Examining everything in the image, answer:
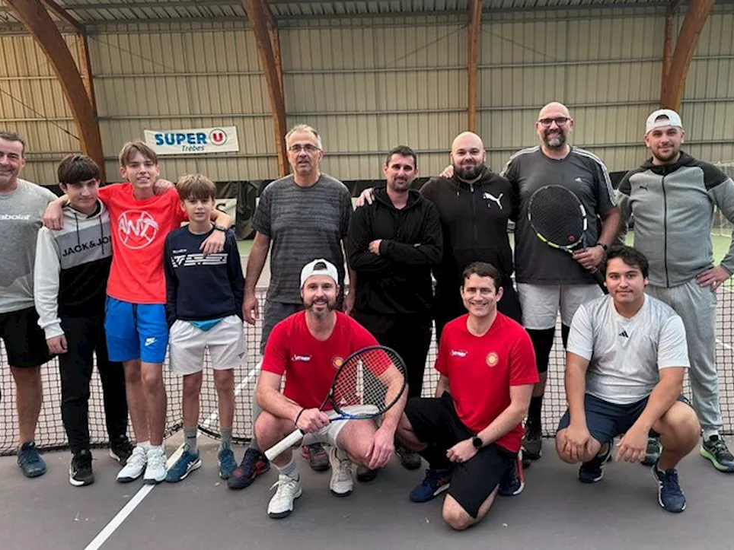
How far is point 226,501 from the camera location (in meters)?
3.31

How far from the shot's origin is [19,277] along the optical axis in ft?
11.7

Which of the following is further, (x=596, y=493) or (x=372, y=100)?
(x=372, y=100)

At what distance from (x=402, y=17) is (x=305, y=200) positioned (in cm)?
1708

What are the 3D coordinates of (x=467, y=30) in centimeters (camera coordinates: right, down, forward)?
(324, -784, 1841)

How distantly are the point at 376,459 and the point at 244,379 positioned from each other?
319cm

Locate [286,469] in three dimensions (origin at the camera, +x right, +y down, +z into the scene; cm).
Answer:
(-44, 108, 323)

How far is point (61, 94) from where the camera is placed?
68.7 ft

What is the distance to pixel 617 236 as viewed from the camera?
365cm

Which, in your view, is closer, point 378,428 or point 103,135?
point 378,428

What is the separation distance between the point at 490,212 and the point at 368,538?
1.95 metres

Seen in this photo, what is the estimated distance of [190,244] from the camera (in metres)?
3.46

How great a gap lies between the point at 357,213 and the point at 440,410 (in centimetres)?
127

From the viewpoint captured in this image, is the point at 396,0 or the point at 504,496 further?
the point at 396,0

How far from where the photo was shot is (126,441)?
388 centimetres

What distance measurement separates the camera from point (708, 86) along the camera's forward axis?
19.1 meters

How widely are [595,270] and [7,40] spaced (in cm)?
2311

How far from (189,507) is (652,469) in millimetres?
2705

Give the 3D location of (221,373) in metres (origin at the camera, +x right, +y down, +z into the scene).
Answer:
(-0.88, 0.60, 3.58)

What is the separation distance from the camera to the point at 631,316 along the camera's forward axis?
10.2 ft

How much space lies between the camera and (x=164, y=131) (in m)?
20.6
